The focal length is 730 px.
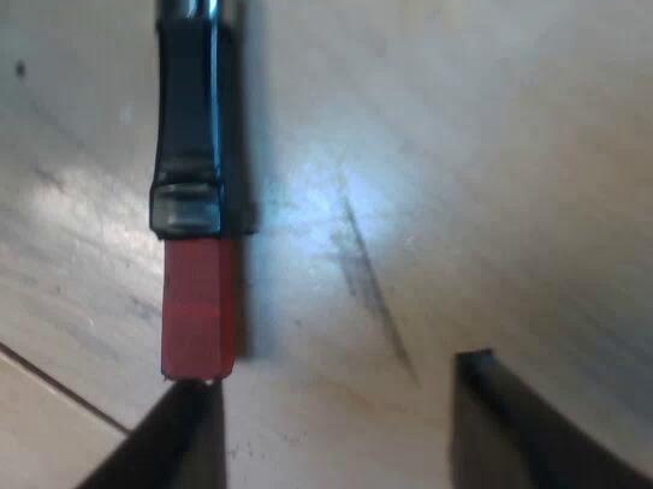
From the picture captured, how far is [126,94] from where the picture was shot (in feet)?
0.856

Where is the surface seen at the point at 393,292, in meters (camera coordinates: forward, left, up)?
(0.249, -0.023, -0.016)

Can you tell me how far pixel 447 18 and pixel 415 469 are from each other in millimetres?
151

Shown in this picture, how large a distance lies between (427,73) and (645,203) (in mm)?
81

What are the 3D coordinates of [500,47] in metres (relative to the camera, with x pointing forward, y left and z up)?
(0.242, -0.057, 0.064)

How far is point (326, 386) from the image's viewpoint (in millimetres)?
253

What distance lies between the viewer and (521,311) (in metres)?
0.243

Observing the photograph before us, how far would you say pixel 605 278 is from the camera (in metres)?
0.240

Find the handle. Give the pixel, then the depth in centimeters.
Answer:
(190, 107), 23.4 centimeters

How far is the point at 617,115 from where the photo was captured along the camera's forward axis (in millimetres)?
238

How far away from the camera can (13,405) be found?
0.271m

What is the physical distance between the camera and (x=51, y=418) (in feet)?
0.882

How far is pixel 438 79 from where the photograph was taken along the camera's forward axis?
0.804 feet

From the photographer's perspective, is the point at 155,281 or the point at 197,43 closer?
the point at 197,43

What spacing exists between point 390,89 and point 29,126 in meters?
0.130

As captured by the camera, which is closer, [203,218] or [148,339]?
[203,218]

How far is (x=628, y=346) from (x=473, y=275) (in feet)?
0.177
